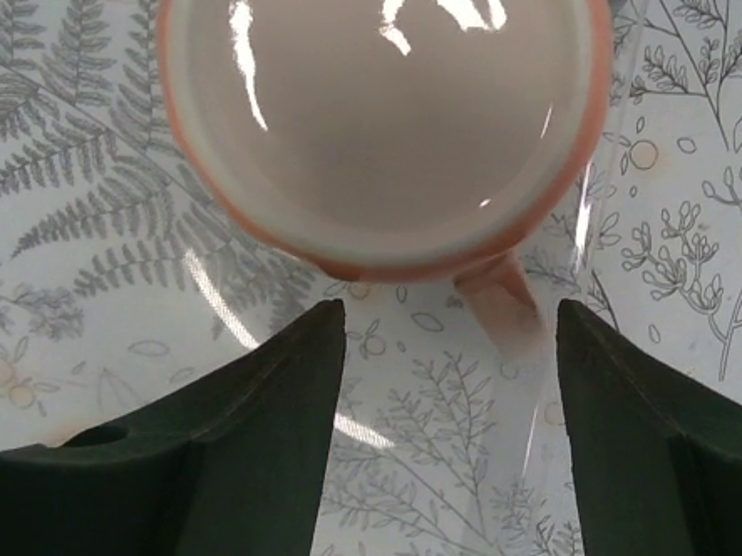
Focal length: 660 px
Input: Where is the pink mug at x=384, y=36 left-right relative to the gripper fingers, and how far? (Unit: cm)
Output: Left 1.0 cm
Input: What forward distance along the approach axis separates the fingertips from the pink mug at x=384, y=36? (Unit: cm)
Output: 1.4 cm
